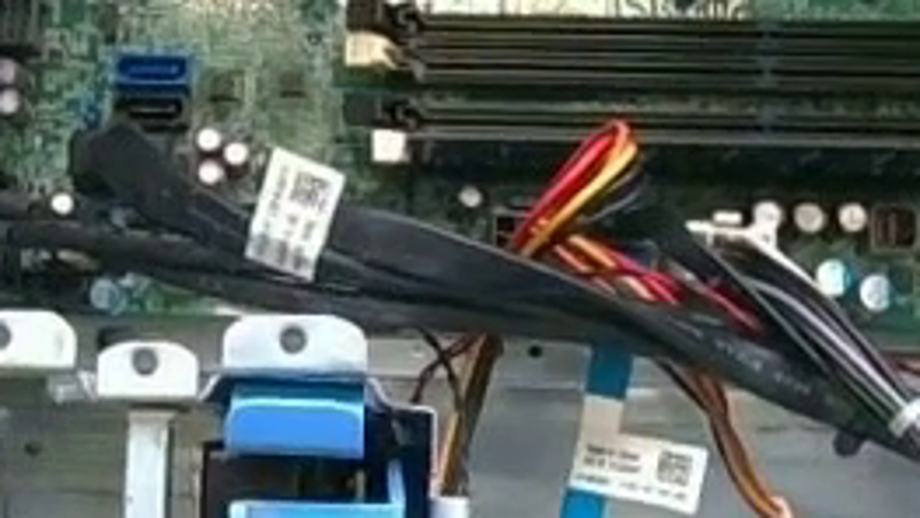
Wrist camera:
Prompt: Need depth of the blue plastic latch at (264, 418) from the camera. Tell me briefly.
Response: The blue plastic latch at (264, 418) sits about 16.5 centimeters away.

